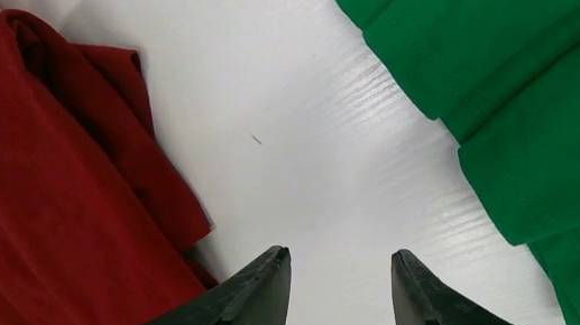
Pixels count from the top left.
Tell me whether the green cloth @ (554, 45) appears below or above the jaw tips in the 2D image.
above

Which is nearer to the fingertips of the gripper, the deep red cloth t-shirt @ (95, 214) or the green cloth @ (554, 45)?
the green cloth

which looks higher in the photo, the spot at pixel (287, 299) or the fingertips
the fingertips

